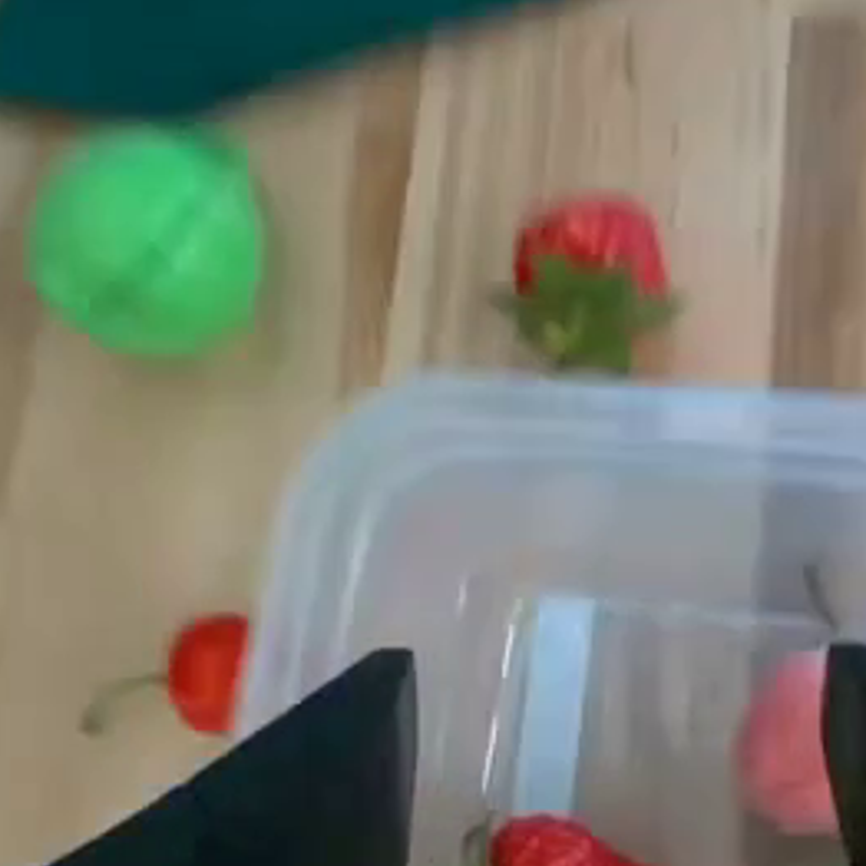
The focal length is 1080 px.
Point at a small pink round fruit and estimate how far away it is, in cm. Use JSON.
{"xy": [781, 765], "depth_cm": 19.5}
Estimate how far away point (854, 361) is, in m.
0.226
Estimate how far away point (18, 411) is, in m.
0.269
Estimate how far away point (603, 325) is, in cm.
22.8
